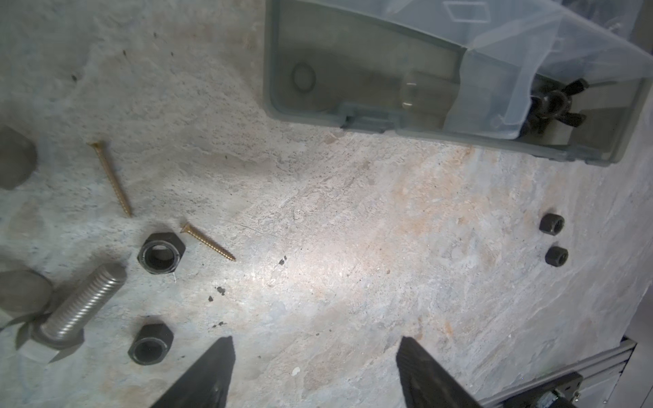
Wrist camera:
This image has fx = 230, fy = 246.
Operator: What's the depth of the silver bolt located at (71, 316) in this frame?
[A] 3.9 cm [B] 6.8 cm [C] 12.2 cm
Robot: C
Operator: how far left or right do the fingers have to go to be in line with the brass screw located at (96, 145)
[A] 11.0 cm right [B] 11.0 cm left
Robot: B
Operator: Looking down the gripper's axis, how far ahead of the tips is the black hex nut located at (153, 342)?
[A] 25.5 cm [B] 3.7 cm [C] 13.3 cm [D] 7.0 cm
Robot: B
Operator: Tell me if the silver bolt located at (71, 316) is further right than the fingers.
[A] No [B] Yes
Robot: A
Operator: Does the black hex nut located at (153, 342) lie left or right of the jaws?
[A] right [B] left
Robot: B
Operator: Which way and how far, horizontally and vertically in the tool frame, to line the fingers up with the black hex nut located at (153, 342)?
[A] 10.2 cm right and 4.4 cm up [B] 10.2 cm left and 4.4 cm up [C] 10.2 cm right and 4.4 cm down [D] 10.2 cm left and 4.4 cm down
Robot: D
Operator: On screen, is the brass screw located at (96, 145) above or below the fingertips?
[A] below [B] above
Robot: B
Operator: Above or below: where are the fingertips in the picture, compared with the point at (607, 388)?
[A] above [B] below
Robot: A
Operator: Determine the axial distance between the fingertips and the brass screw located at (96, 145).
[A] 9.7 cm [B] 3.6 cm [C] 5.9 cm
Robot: C
